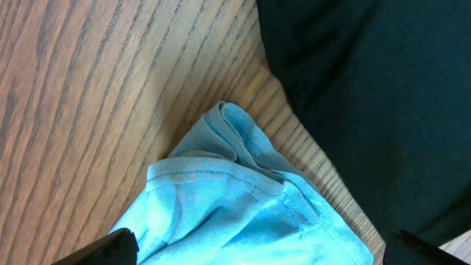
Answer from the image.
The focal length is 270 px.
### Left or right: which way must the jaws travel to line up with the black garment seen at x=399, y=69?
right

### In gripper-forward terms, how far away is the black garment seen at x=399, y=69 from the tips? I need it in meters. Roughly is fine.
0.10

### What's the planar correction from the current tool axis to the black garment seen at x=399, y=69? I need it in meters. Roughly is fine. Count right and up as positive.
[0.09, 0.04]

